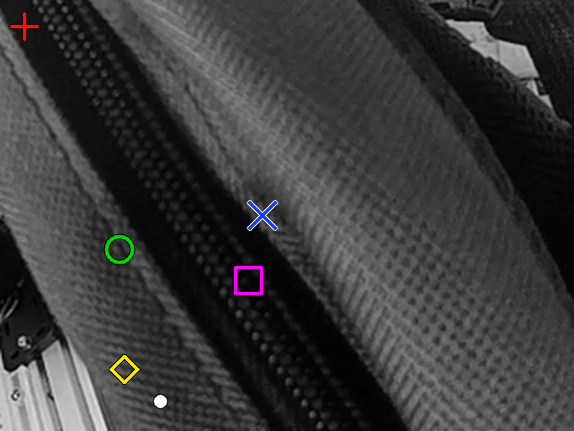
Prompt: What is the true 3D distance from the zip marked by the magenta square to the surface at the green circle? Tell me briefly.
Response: They're about 1.5 centimeters apart.

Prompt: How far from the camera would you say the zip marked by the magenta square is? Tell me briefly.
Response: 6.7 centimeters from the camera.

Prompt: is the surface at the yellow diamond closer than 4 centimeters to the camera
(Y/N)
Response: N

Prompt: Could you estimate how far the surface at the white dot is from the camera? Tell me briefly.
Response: I'd estimate 6.5 centimeters.

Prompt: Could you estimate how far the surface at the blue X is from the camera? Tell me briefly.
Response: About 6.7 centimeters from the camera.

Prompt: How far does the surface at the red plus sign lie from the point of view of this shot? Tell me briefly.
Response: Around 6.8 centimeters.

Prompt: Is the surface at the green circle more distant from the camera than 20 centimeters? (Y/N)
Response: N

